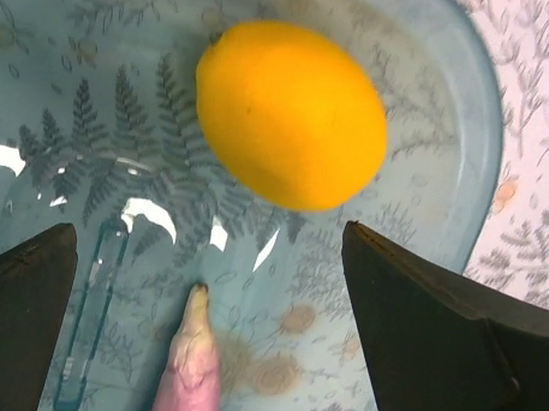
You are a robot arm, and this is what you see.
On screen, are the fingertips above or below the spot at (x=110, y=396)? In the image, the fingertips are above the spot at (x=110, y=396).
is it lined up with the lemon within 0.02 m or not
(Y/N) N.
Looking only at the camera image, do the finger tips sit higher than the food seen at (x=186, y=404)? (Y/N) Y.
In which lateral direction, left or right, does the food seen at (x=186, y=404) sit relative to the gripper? Going by the photo, left.
